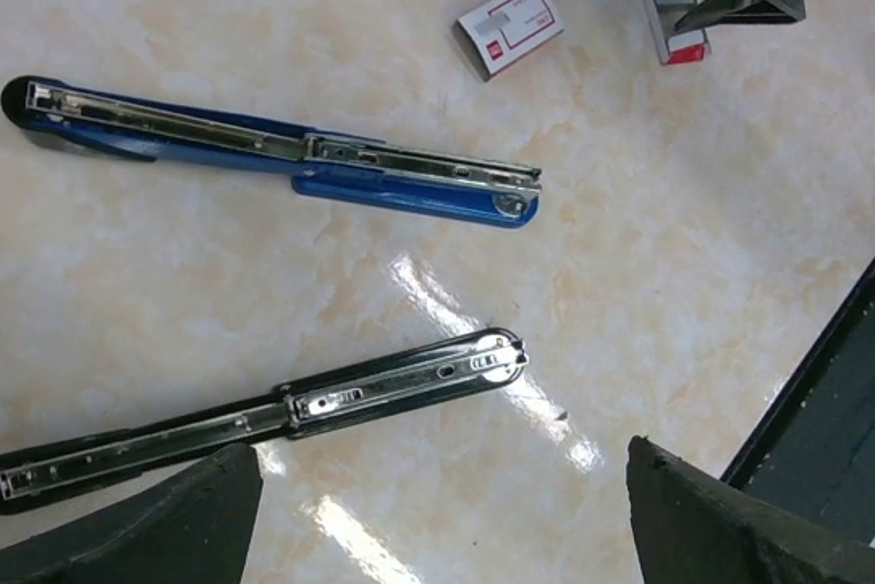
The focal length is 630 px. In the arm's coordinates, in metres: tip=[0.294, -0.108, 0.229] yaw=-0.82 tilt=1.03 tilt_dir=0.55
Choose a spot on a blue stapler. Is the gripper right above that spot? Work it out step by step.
Blue stapler: at (346, 167)
Going straight down, the gripper lands at: (325, 457)
Gap right in the picture ≈ 0.005 m
Gap up in the picture ≈ 0.156 m
Picture right, in the arm's axes = (cos(yaw), sin(yaw)) = (cos(-0.82), sin(-0.82)) = (0.682, -0.731)
Picture up, in the arm's axes = (-sin(yaw), cos(yaw)) = (0.731, 0.682)
Move = gap right × picture right + gap up × picture up = 0.005 × (0.682, -0.731) + 0.156 × (0.731, 0.682) = (0.117, 0.103) m
New position = tip + move = (0.294, -0.108) + (0.117, 0.103) = (0.411, -0.005) m
Length of the move = √(0.117² + 0.103²) = 0.156 m
Lined up (within 0.02 m)? 0.156 ≥ 0.02, so no
